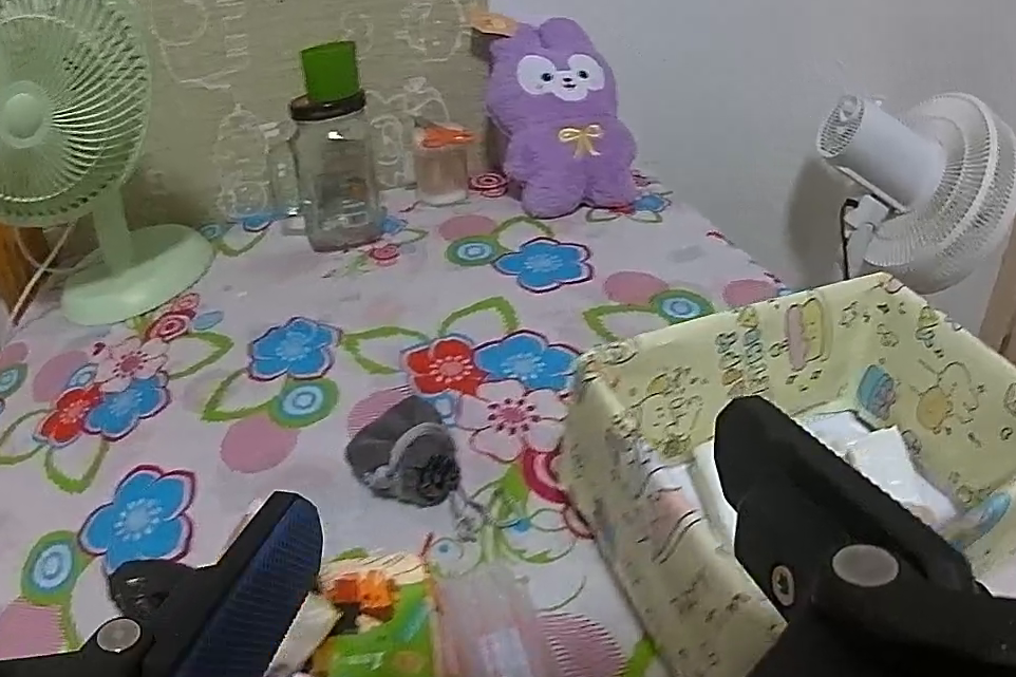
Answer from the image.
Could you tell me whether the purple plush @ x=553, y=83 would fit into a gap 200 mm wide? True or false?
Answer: true
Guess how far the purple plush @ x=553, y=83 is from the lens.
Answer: approx. 620 mm
